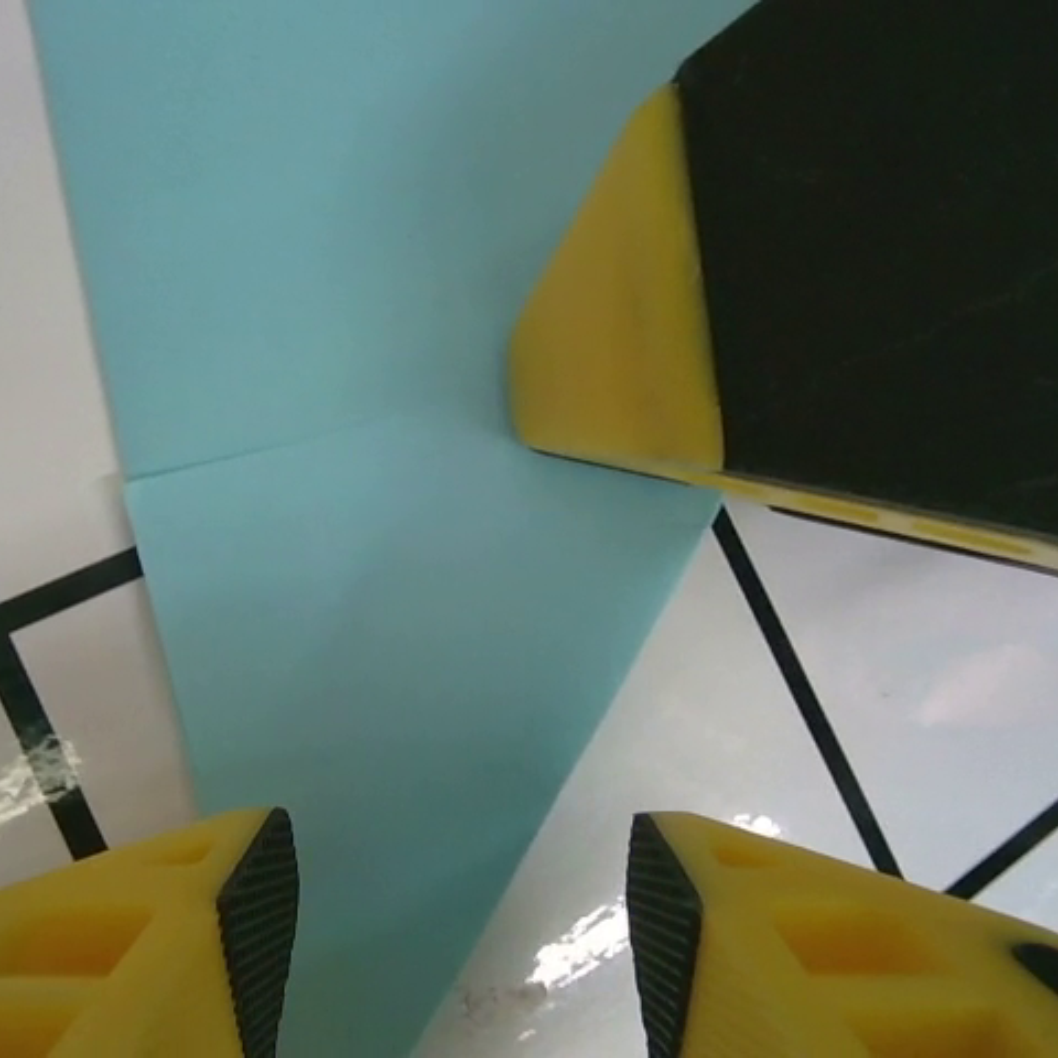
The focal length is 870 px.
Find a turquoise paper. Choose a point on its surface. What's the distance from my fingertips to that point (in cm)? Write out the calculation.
Where the fingertips would meet: at (463, 851), depth ≈ 9.4 cm
Turquoise paper: at (325, 197), depth ≈ 12.7 cm
Forward = object depth − fingertip depth = 12.7 − 9.4 = 3.3 cm
Right of the fingertips ≈ -2.0 cm
Down from the fingertips ≈ -8.3 cm
Straight-line distance = √(forward² + right² + down²) = √(3.3² + (-2.0)² + (-8.3)²) = 9.2 cm
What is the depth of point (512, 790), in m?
0.121
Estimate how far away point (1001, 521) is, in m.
0.062
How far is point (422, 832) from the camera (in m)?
0.116
